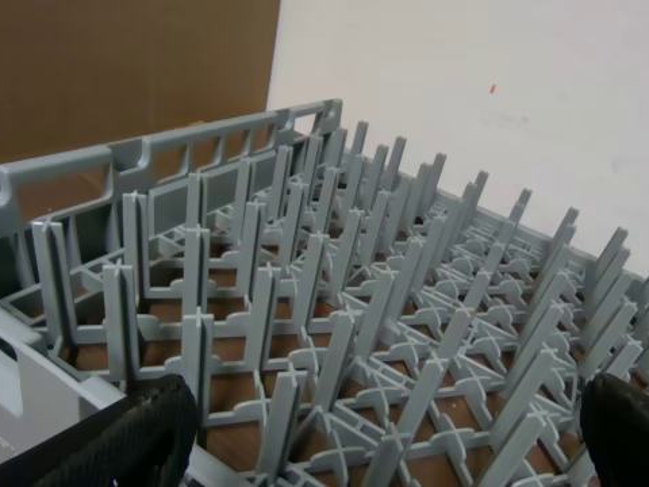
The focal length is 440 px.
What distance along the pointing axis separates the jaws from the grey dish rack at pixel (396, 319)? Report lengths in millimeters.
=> 222 mm
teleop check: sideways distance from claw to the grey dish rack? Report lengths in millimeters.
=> 11 mm right
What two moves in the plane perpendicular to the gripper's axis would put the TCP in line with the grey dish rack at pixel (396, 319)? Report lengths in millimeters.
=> 11 mm right and 139 mm down
